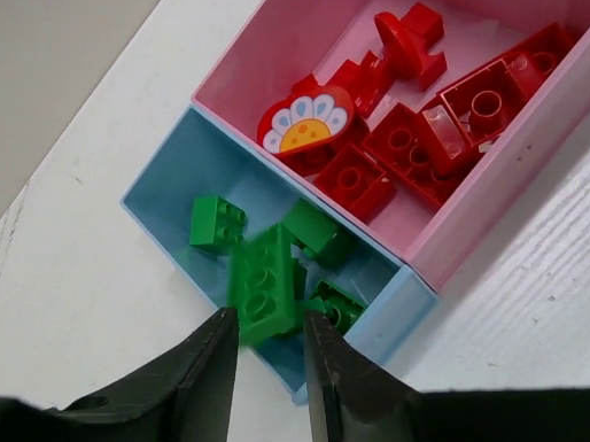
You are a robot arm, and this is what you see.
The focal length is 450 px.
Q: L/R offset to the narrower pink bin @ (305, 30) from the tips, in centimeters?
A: Right by 2.0 centimeters
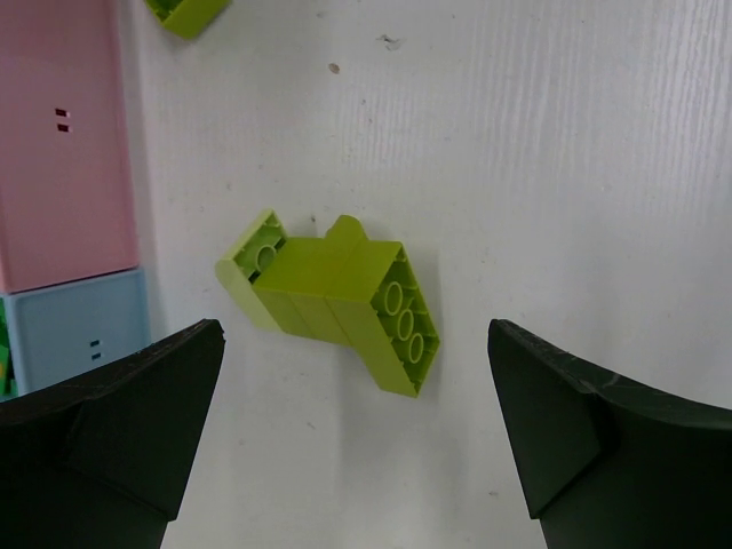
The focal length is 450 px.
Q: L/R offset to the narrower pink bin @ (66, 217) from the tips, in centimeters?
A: Left by 13.5 centimeters
